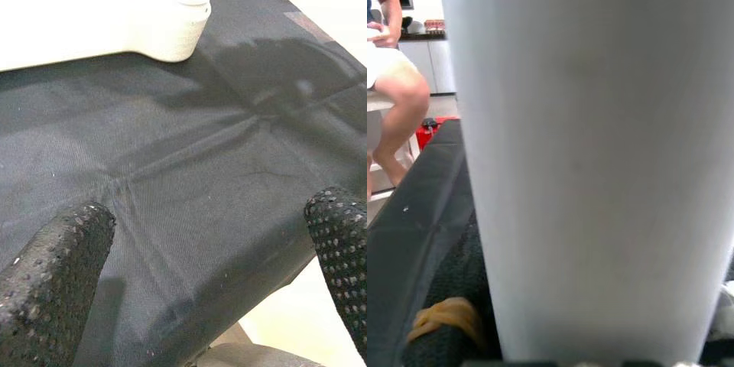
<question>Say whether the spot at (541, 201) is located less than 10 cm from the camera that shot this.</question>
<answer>yep</answer>
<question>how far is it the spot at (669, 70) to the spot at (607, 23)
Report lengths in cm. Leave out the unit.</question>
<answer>0.9</answer>
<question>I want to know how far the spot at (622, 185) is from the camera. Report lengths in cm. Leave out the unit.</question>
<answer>4.4</answer>
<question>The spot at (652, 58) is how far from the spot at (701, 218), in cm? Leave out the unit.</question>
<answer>2.6</answer>
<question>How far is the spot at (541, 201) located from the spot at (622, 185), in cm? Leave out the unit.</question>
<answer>1.3</answer>
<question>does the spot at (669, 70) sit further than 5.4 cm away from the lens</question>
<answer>nope</answer>
